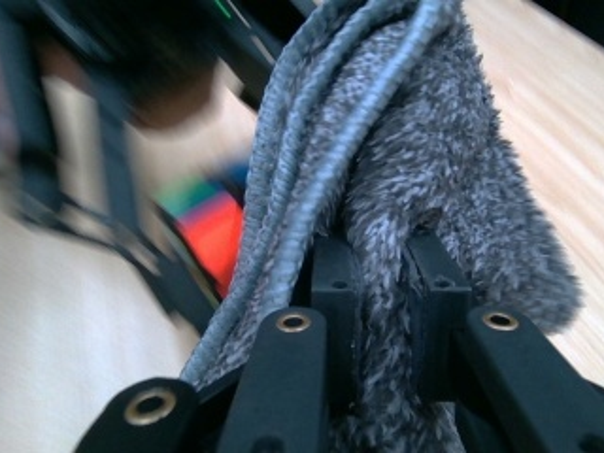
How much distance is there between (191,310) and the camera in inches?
4.88

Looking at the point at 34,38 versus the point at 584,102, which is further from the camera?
the point at 584,102

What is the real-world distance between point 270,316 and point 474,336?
3.4 cm

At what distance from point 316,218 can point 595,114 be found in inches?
15.66

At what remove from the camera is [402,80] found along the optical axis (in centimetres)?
9.1

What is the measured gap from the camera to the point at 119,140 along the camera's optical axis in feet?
0.383

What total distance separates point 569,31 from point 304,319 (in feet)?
1.877

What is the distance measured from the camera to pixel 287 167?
9.5cm

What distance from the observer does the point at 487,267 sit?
0.327 feet

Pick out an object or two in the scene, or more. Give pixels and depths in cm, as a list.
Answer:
- fluffy grey cloth (412, 178): 8.9 cm

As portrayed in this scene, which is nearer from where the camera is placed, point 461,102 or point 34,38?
point 461,102

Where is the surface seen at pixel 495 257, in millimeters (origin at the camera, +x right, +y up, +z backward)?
(49, -8, -100)

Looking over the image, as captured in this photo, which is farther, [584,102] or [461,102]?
[584,102]

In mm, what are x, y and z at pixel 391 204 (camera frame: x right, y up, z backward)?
(20, 5, -89)

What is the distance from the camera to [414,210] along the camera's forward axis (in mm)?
90

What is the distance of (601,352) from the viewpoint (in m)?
0.213

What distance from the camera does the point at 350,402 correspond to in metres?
0.077

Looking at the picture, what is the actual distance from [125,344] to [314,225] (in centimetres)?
16.0
